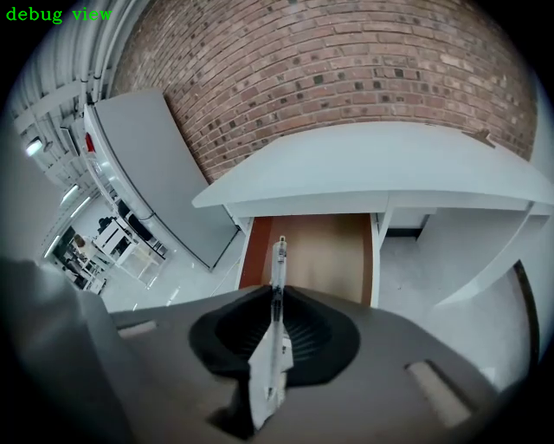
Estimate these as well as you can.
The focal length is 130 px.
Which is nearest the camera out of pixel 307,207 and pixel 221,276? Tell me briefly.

Pixel 307,207.

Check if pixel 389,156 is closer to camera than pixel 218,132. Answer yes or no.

Yes

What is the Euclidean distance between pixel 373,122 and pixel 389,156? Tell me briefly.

Straight line: 523 millimetres.

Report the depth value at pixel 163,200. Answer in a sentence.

Pixel 163,200 sits about 707 millimetres away.

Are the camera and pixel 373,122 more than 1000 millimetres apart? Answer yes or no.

No

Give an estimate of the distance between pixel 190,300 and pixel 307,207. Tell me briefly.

Roughly 1268 millimetres.

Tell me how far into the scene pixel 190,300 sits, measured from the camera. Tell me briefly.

902 millimetres or so.

